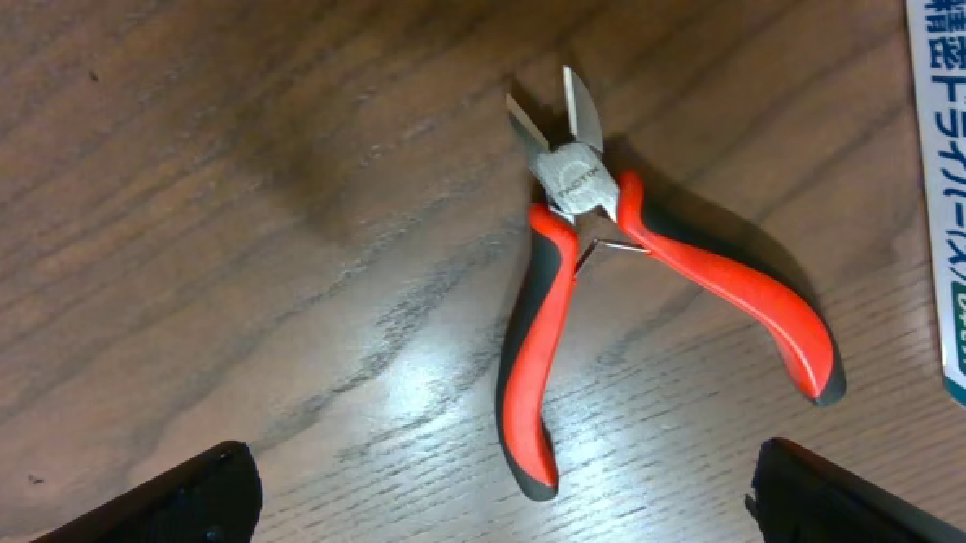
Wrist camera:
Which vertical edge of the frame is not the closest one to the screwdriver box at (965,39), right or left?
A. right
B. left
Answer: B
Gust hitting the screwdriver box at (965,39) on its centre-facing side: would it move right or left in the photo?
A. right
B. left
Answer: A
